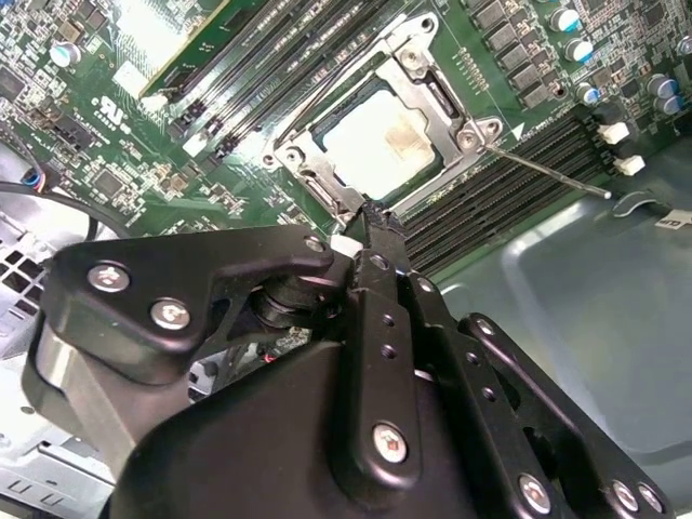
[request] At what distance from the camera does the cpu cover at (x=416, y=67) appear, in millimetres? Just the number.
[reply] 184
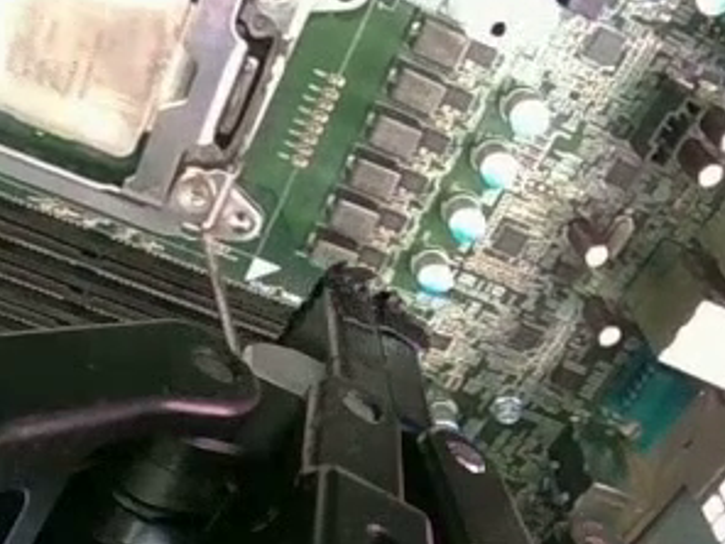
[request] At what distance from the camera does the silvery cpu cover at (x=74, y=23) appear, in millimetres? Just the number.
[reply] 193
